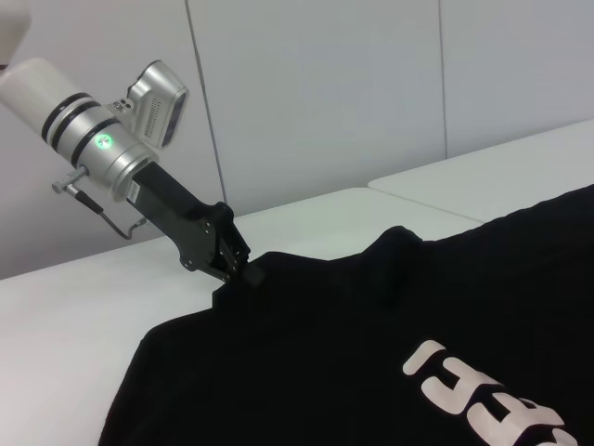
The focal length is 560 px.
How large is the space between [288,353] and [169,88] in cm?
27.9

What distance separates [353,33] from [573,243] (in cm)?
48.6

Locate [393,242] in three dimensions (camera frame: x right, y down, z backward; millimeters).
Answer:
(88, 18, -544)

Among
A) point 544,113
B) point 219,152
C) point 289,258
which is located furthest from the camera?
point 544,113

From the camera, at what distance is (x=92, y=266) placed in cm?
70.5

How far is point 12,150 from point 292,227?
0.375 m

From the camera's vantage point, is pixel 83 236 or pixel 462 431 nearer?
pixel 462 431

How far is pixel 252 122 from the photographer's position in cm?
84.9

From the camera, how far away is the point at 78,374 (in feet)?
1.499

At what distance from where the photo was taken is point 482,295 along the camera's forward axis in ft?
1.545

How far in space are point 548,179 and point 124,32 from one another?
60.0 cm

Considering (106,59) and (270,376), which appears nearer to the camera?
(270,376)

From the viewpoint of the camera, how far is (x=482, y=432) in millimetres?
314

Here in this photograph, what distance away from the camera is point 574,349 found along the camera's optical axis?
0.383 metres

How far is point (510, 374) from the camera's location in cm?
36.5

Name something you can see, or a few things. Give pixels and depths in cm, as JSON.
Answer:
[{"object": "pale wall", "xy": [371, 84], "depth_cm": 91.0}]

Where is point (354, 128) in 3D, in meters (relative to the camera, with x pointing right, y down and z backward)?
(0.084, -0.156, -0.919)

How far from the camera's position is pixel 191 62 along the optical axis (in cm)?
79.1
